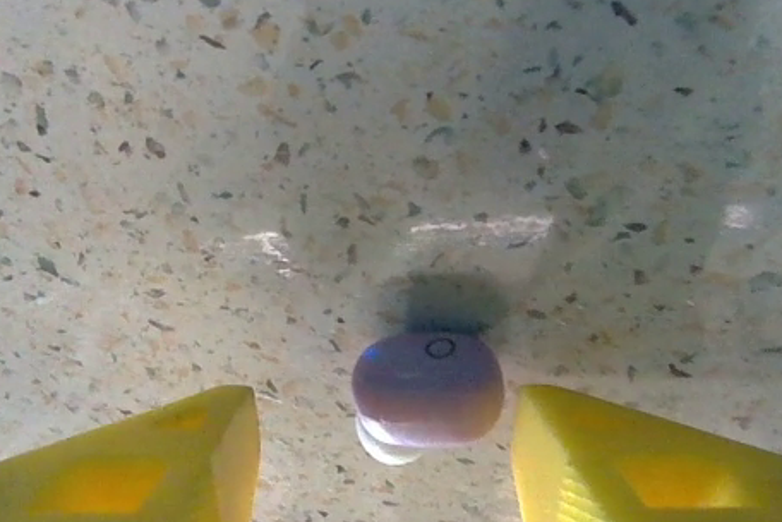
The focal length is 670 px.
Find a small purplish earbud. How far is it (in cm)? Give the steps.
Position in the image: (429, 392)
Opposite edges: (355, 413), (499, 366)
Span in the image = sqrt((499 - 355)^2 + (413 - 366)^2) = 151 px
True span: about 2.1 cm
Distance from the camera = focal length * true span / span in the image = 670 * 2.1 / 151 = 9.3 cm
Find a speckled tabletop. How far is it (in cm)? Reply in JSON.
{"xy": [338, 9], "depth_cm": 7.8}
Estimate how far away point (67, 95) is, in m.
0.093
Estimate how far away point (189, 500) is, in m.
0.063
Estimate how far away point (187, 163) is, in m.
0.094
